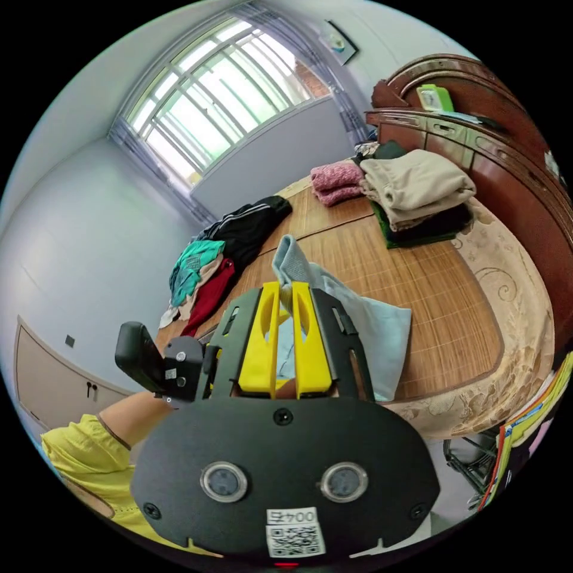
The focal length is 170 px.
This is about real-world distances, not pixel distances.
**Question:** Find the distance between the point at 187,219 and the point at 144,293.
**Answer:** 1.54 m

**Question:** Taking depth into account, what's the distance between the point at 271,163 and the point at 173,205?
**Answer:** 1.87 m

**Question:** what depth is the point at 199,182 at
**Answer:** 2.21 m

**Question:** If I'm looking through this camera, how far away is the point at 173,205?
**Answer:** 2.33 m

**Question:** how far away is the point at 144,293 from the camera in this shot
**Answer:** 1.84 m

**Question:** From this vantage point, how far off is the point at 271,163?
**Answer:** 1.96 m

